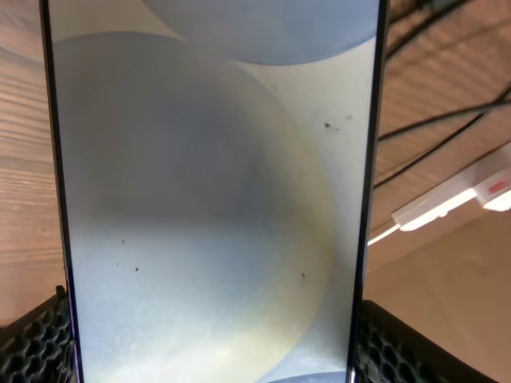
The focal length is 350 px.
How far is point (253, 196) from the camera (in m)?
0.08
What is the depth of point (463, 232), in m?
0.77
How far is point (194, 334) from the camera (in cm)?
8.9
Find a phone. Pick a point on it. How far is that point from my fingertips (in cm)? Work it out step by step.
Where the fingertips would meet: pixel (215, 314), depth ≈ 9.5 cm
Phone: pixel (214, 92), depth ≈ 7.6 cm
Ahead = object depth - fingertip depth = 7.6 - 9.5 = -1.9 cm
Right of the fingertips ≈ 0.0 cm
Down from the fingertips ≈ -5.6 cm
Distance = √(ahead² + right² + down²) = √((-1.9)² + 0.0² + (-5.6)²) = 5.9 cm
